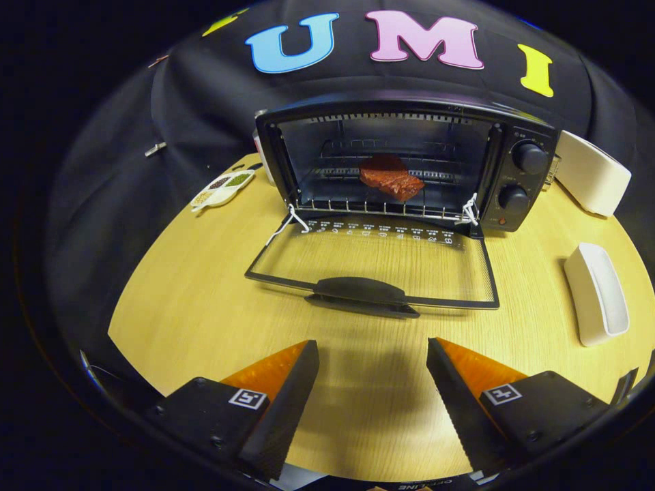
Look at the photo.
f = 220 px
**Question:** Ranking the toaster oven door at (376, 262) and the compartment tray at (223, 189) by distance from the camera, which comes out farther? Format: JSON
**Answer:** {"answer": "compartment tray"}

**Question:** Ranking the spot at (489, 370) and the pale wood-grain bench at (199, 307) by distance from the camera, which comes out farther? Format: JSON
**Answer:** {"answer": "pale wood-grain bench at (199, 307)"}

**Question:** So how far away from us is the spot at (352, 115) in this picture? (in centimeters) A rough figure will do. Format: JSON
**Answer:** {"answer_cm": 18}

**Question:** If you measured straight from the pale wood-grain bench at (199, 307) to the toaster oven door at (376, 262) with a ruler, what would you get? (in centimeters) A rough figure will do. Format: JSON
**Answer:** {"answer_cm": 26}

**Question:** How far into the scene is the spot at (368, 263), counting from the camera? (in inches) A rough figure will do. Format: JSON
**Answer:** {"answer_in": 10}

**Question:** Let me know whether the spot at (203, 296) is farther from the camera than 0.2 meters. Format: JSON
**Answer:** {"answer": true}

